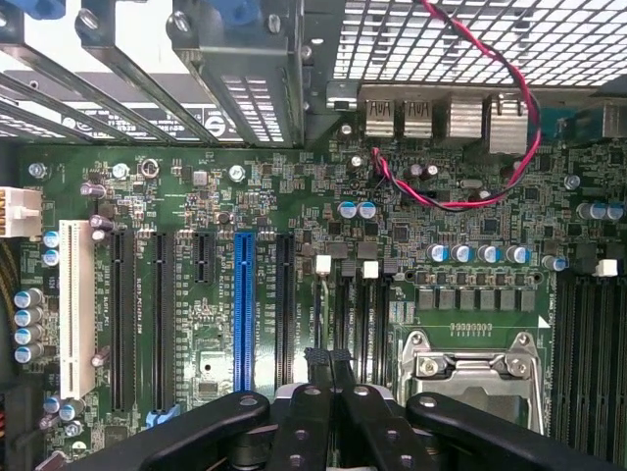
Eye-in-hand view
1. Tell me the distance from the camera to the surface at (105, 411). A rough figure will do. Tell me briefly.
The depth at the surface at (105, 411) is 20 centimetres.
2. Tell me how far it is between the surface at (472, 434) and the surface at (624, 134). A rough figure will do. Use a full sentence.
The actual distance between the surface at (472, 434) and the surface at (624, 134) is close to 16 centimetres.
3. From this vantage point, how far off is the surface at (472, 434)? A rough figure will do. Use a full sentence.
The distance between the lens and the surface at (472, 434) is 9 centimetres.
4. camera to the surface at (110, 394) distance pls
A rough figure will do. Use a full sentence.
Looking through the camera, the surface at (110, 394) is about 20 centimetres away.
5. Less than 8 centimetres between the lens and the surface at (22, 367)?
no
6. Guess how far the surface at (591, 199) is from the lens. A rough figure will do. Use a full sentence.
Measured from the camera, the surface at (591, 199) is 20 centimetres away.
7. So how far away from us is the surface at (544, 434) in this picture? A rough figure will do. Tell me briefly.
The depth at the surface at (544, 434) is 20 centimetres.
